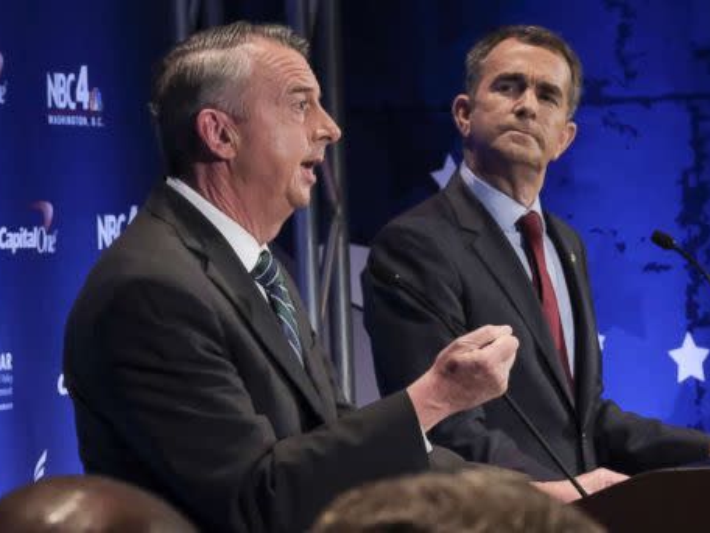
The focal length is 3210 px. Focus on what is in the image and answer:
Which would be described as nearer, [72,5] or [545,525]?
[545,525]

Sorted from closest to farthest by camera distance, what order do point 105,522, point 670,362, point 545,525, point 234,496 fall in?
point 545,525 < point 105,522 < point 234,496 < point 670,362

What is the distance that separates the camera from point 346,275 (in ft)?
41.4

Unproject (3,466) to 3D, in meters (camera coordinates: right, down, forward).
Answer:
(-1.16, 0.66, 10.63)

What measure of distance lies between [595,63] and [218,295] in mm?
7657

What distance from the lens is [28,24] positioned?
11.0m

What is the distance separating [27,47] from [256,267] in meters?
4.96

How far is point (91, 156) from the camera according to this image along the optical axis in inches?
459

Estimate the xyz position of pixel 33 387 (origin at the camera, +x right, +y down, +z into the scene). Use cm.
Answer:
(-109, 41, 1086)

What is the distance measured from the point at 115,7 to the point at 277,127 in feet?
18.9

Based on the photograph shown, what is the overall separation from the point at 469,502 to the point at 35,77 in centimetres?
909

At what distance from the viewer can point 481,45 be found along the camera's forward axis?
879 centimetres

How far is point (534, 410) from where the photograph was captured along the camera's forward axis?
7572mm

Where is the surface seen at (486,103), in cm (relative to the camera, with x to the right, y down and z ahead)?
(35, -43, 856)

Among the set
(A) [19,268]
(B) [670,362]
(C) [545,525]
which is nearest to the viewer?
(C) [545,525]

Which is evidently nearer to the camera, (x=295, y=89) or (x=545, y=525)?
(x=545, y=525)

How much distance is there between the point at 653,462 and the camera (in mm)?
8042

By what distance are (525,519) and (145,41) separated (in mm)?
10393

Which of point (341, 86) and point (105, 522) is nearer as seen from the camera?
point (105, 522)

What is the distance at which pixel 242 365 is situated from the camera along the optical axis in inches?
225

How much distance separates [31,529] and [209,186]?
11.9 feet

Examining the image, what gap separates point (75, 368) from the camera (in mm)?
5714

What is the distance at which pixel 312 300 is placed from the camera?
1220 centimetres
